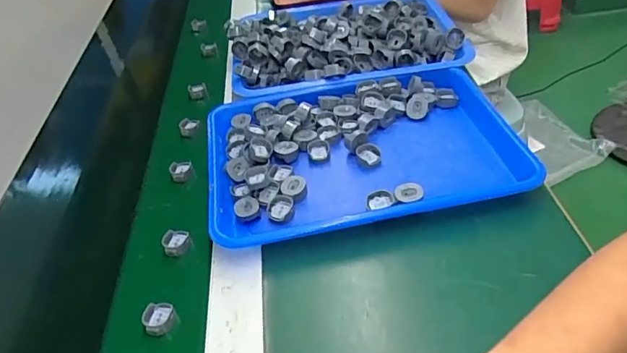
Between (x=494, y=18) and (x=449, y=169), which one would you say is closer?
(x=449, y=169)

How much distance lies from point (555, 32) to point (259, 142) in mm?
1972

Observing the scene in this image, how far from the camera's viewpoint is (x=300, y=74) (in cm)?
66.8

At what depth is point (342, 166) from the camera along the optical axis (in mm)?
556

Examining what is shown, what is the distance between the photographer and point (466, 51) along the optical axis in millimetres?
661

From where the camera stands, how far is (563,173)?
1.502m

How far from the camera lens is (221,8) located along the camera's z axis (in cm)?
141.9

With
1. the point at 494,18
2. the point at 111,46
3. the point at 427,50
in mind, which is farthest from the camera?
the point at 111,46

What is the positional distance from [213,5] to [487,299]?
4.171 feet

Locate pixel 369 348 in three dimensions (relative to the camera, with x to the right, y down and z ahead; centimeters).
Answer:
(4.6, 14.3, 41.1)

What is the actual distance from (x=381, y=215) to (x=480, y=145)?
171 millimetres

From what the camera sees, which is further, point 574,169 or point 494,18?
point 574,169

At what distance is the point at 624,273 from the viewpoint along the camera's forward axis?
33.2 cm

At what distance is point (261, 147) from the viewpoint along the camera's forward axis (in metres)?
0.559

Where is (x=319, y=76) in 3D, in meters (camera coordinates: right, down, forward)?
(0.008, -0.131, 0.646)

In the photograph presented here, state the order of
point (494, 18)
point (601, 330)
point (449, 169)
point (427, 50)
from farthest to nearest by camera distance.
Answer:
point (494, 18)
point (427, 50)
point (449, 169)
point (601, 330)

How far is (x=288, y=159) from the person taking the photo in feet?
1.842

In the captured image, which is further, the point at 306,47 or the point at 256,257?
the point at 306,47

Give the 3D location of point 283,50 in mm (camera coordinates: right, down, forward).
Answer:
(-41, -170, 671)

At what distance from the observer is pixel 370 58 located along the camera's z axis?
25.82 inches

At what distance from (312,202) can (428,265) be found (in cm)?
13.5

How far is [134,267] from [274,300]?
0.162m

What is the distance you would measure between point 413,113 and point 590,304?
32.5 centimetres
